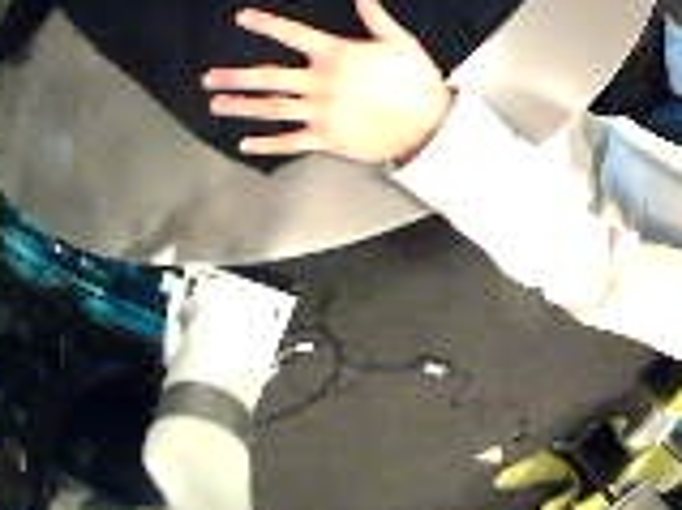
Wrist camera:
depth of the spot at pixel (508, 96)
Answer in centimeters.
In camera coordinates, the spot at pixel (508, 96) has a depth of 25.6 centimeters.
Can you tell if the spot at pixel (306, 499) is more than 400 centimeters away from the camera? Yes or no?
no
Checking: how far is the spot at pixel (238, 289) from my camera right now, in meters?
The distance between the lens and the spot at pixel (238, 289) is 0.388 meters.
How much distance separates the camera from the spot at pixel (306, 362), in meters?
Measured from the camera, the spot at pixel (306, 362) is 1.322 meters away.
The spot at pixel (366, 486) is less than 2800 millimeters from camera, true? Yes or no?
yes
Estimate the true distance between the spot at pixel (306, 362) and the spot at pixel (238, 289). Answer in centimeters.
The spot at pixel (238, 289) lies at a distance from the spot at pixel (306, 362) of about 101.2 centimeters.
